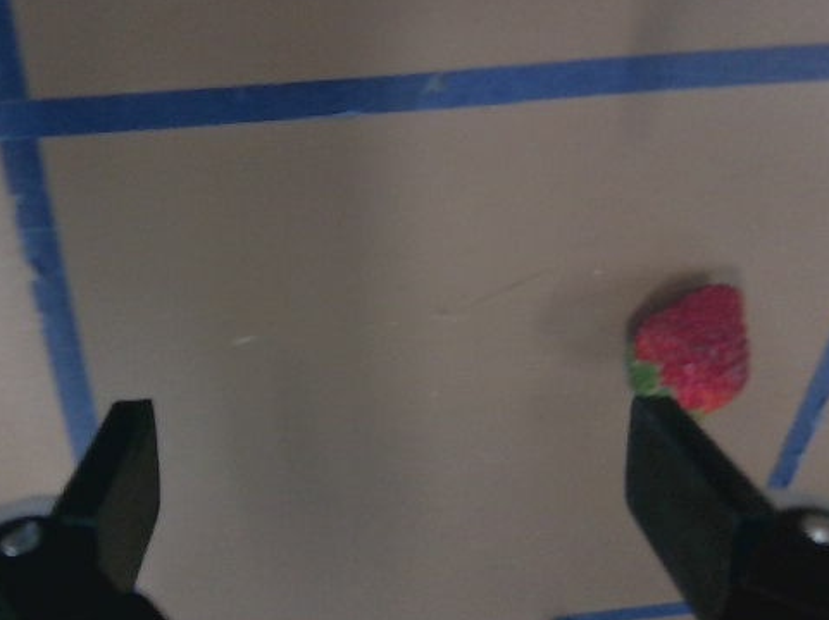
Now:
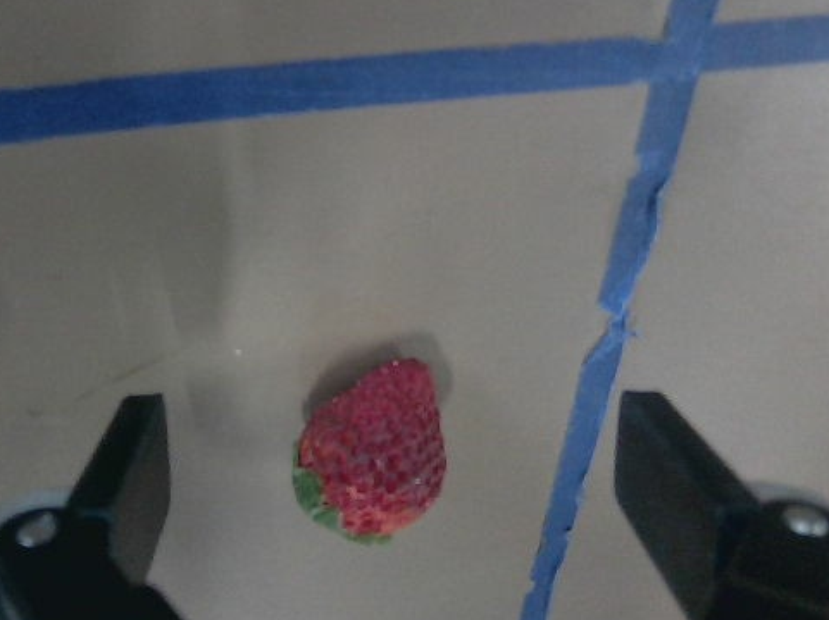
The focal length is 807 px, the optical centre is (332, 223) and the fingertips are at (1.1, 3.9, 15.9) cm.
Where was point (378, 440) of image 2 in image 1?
[711, 337]
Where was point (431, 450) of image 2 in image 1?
[746, 348]
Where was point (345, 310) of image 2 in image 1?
[679, 244]
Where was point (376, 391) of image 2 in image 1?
[706, 304]
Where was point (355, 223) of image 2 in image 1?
[702, 177]
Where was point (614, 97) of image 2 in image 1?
out of view
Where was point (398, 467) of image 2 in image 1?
[725, 358]
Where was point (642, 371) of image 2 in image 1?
out of view
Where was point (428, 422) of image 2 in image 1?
[745, 328]
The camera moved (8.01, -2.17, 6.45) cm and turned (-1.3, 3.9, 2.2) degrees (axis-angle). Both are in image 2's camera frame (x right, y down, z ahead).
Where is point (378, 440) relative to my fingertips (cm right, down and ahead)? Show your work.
In image 1: (711, 337)
Lens distortion: small
Without the rotation = (711, 337) rotated by (1.3, -3.9, -2.2) degrees = (649, 302)
Disparity in x = 649 - 378 = 271 px
Pixels from centre = 649 - 332 = 317 px
Depth = (focal length * move right - pixels from centre * move ahead) / disparity = (807 * 8.01 - 317 * 6.45) / 271 = (6464.07 - 2044.65) / 271 = 4419.42 / 271 = 16.3 cm
Right of the camera = (x - centre x) * depth / focal length = (378 - 332) * 16.3 / 807 = 0.9 cm
Down from the camera = (y - centre y) * depth / focal length = (440 - 223) * 16.3 / 807 = 4.4 cm
From the fingertips = (right, down, depth) - fingertips = (0.9, 4.4, 16.3) - (1.1, 3.9, 15.9) = (-0.2, 0.5, 0.4) cm
If I closed now, would that point be between the fingertips? yes
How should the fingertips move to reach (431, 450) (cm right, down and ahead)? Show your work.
In image 1: (746, 348)
Lens distortion: small
Without the rotation = (746, 348) rotated by (1.3, -3.9, -2.2) degrees = (682, 311)
Disparity in x = 682 - 431 = 251 px
Pixels from centre = 682 - 332 = 350 px
Depth = (focal length * move right - pixels from centre * move ahead) / disparity = (807 * 8.01 - 350 * 6.45) / 251 = (6464.07 - 2257.5) / 251 = 4206.57 / 251 = 16.8 cm
Right of the camera = (x - centre x) * depth / focal length = (431 - 332) * 16.8 / 807 = 2.1 cm
Down from the camera = (y - centre y) * depth / focal length = (450 - 223) * 16.8 / 807 = 4.7 cm
From the fingertips = (right, down, depth) - fingertips = (2.1, 4.7, 16.8) - (1.1, 3.9, 15.9) = (1.0, 0.8, 0.9) cm
If I closed now, would that point be between the fingertips? maybe
